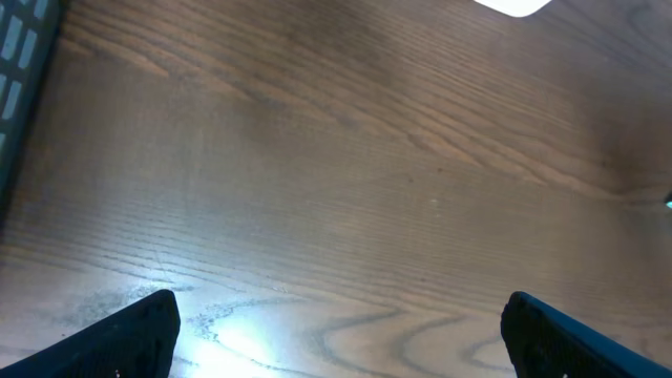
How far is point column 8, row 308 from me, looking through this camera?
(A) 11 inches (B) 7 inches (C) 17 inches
(A) 11 inches
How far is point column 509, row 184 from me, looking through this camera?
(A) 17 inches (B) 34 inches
(A) 17 inches
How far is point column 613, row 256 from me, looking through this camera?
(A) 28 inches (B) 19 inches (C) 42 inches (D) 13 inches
(B) 19 inches
